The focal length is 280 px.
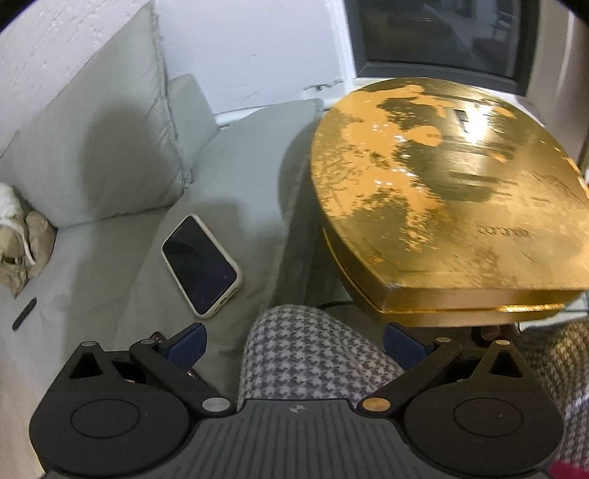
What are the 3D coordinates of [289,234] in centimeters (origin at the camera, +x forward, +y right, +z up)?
(35.4, -1.2, 2.9)

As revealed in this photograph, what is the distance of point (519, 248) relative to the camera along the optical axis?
181mm

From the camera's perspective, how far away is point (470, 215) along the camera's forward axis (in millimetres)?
204

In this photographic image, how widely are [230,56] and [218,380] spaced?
60.4 centimetres

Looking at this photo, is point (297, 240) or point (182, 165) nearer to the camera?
point (297, 240)

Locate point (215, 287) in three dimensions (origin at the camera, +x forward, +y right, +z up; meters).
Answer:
(0.318, -0.101, -0.037)

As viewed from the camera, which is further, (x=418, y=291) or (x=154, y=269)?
(x=154, y=269)

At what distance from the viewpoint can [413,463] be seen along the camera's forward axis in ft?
0.13

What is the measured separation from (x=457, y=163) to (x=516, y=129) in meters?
0.14

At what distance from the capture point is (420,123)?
26.1 centimetres

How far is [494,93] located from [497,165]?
0.48 metres

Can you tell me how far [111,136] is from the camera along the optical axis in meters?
0.43

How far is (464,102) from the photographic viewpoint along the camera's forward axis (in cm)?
26.7

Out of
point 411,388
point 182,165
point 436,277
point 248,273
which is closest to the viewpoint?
point 411,388

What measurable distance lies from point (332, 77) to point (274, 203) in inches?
13.32

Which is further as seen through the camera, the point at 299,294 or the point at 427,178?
the point at 299,294

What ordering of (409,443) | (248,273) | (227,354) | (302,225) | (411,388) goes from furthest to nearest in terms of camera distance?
(302,225), (248,273), (227,354), (411,388), (409,443)

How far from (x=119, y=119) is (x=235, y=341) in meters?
0.48

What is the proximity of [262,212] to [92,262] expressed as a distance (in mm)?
494

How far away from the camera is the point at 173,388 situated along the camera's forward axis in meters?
0.07

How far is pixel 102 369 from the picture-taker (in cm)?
6.4

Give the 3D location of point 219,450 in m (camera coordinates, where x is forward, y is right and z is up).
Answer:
(0.044, -0.016, -0.039)

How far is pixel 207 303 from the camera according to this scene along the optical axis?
31.3cm
